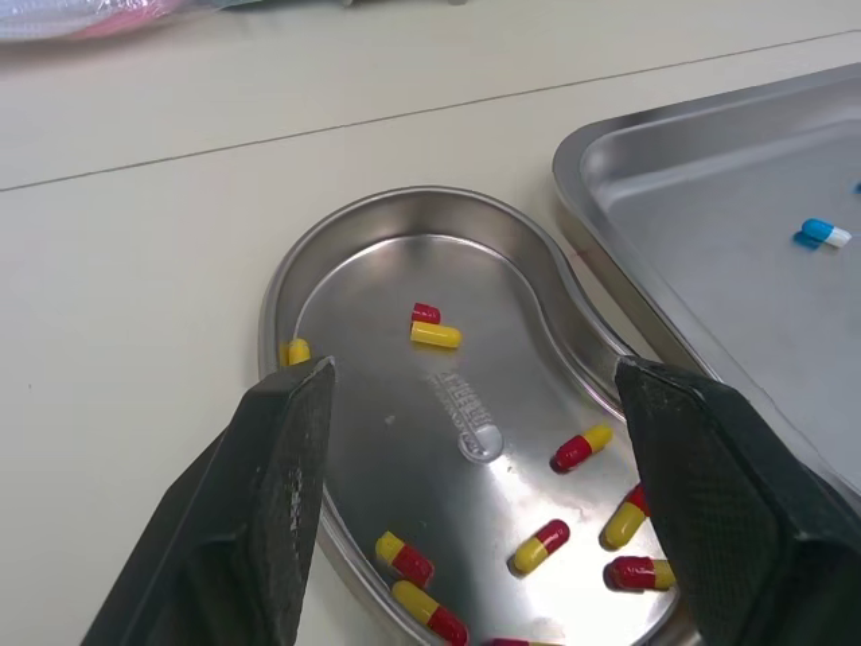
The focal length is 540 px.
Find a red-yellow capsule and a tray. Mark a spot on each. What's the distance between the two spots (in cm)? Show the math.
Red-yellow capsule: at (596, 438), depth ≈ 17.2 cm
Tray: at (530, 370), depth ≈ 18.9 cm
Offset in the image plane ≈ 2.8 cm
Depth offset = 18.9 - 17.2 = 1.7 cm
Straight-line distance = √(offset in the image plane² + depth offset²) = √(2.8² + 1.7²) = 3.3 cm
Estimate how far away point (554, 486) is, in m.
0.165
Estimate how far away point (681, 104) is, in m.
0.268
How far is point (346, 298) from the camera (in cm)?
20.4
